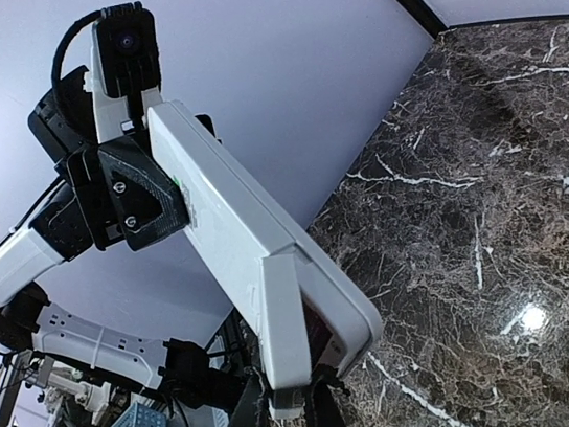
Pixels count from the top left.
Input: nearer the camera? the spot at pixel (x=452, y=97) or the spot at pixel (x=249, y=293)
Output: It's the spot at pixel (x=249, y=293).
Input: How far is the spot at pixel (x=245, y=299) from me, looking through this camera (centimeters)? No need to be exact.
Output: It's 13 cm away.
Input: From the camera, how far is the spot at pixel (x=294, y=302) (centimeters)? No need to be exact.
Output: The camera is 9 cm from the spot at pixel (x=294, y=302).
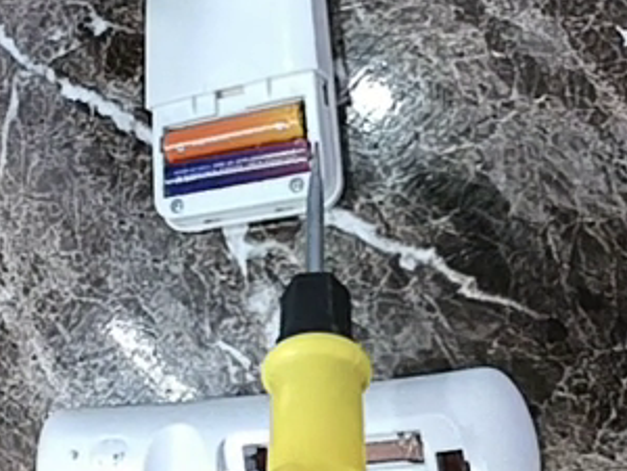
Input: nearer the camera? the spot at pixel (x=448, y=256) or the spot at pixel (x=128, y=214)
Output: It's the spot at pixel (x=448, y=256).
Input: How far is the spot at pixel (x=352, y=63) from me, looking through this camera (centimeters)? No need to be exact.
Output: It's 20 cm away.
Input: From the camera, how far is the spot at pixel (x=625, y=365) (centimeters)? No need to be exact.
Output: The camera is 16 cm from the spot at pixel (x=625, y=365).
